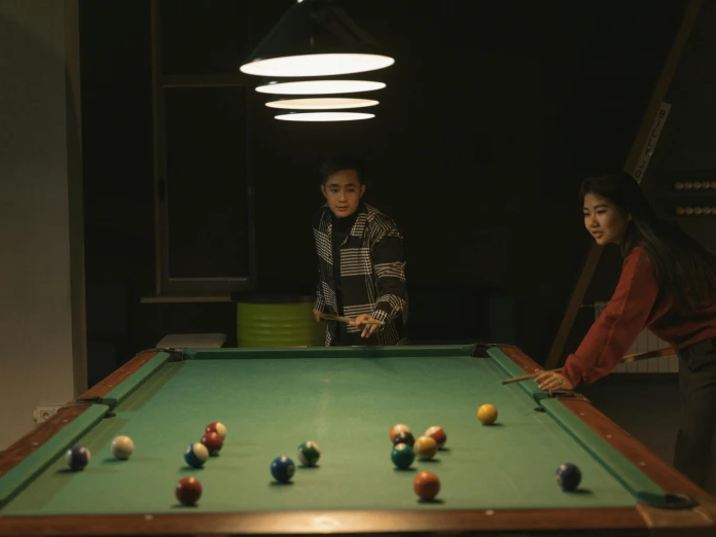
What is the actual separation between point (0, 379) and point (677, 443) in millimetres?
3286

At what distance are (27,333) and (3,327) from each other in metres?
0.12

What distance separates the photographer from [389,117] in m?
7.00

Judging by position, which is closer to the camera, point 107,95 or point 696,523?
point 696,523

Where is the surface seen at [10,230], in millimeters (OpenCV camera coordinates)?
(-1693, -183, 5066)

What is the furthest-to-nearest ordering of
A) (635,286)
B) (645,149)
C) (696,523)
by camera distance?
(645,149) → (635,286) → (696,523)

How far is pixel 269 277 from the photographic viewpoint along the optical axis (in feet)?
23.0

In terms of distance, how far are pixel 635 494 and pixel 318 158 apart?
16.8ft

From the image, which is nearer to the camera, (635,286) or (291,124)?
(635,286)

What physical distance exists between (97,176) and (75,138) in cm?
188

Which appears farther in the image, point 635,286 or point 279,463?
point 635,286

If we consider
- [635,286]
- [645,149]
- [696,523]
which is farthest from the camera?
[645,149]

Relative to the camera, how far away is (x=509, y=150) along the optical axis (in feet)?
23.3

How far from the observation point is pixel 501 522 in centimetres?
191

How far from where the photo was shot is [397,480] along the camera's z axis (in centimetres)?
223

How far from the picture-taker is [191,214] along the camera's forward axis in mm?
7105

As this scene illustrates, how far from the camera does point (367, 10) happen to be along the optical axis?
6915 mm

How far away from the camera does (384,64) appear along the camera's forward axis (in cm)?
267

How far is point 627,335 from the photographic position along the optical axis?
125 inches

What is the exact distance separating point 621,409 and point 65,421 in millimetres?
4368

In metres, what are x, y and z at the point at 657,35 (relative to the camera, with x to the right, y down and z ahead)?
(2.02, -1.57, 7.03)

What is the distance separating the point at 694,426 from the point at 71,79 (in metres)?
3.31

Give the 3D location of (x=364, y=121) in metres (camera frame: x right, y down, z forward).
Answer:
(0.04, -0.98, 6.97)
